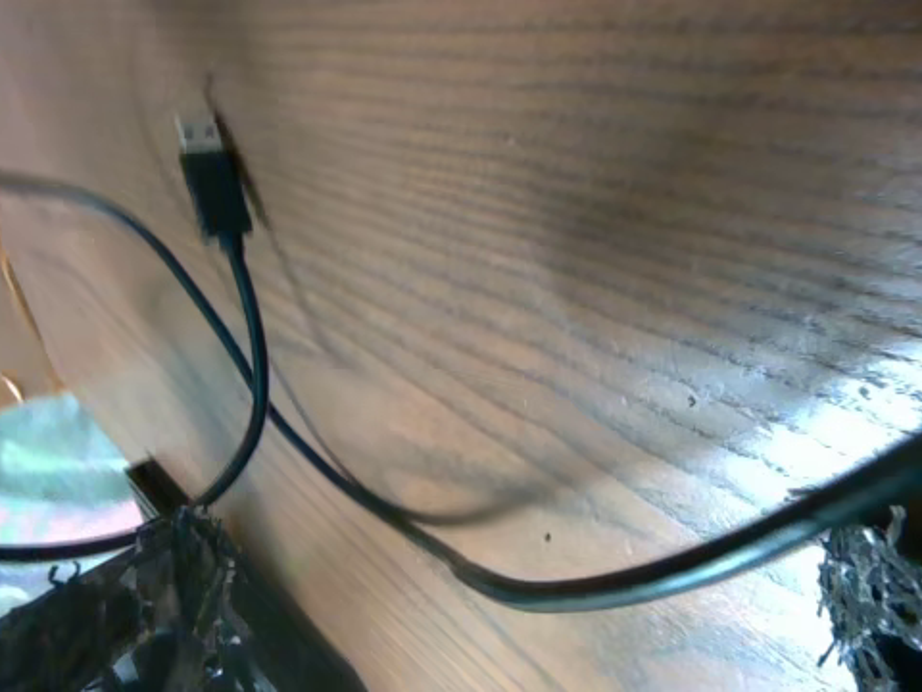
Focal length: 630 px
Query: how do i move the hand so it points straight at the black USB plug, left/right and up/down
Result: 3.9 in left / 1.7 in up.
Query: The black USB plug: how far in front of the fingers, along the direction the hand points?
Result: 5.0 in.
